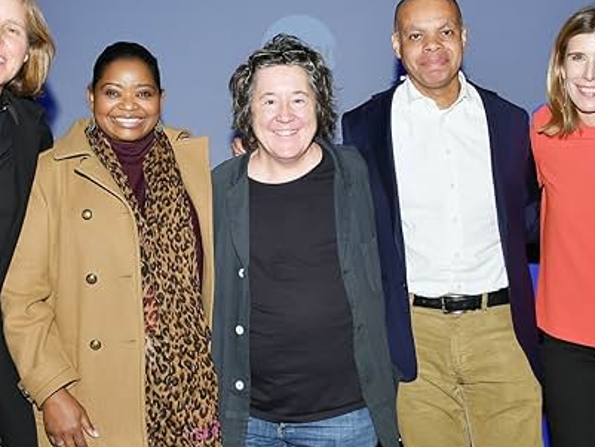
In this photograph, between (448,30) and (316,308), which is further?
(448,30)

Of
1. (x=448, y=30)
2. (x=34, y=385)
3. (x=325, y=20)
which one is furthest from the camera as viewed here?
(x=325, y=20)

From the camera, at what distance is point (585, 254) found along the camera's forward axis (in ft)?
7.23

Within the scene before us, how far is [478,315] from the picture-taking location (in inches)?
89.9

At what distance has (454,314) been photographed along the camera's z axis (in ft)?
7.52

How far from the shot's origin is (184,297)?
2.09m

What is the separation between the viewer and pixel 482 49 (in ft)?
12.2

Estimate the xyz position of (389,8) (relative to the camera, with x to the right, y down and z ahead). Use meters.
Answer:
(0.46, -1.07, 3.77)

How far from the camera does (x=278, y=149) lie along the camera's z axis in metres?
2.00

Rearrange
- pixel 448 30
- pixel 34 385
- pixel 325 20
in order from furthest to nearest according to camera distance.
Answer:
pixel 325 20
pixel 448 30
pixel 34 385

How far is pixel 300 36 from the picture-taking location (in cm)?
381

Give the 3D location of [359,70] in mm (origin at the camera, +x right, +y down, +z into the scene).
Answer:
(310, -757, 3773)

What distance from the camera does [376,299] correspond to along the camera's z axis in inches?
81.0

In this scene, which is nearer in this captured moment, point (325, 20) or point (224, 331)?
point (224, 331)

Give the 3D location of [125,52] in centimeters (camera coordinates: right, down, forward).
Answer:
(-49, -49, 223)

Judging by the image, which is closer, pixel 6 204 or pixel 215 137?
pixel 6 204

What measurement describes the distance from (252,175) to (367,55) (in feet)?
6.11

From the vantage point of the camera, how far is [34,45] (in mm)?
2253

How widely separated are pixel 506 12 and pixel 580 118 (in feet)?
5.18

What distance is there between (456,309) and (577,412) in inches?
17.8

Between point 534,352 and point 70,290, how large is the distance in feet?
4.41

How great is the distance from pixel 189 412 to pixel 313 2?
94.3 inches

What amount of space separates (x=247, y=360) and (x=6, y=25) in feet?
3.60
